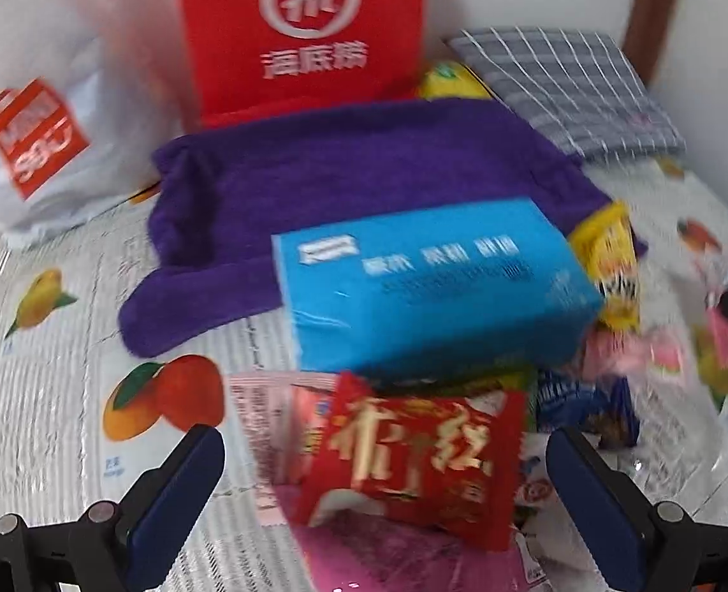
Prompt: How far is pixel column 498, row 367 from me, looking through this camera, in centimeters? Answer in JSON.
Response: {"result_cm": 18.5}

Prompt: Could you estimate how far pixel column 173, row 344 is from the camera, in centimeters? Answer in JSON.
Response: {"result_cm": 21.9}

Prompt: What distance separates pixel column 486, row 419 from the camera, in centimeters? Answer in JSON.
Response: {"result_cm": 11.8}

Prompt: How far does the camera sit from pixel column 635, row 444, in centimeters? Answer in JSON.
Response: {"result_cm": 15.1}

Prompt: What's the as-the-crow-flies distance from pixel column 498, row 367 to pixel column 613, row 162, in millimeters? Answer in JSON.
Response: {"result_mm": 344}

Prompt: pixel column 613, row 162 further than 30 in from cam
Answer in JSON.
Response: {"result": false}

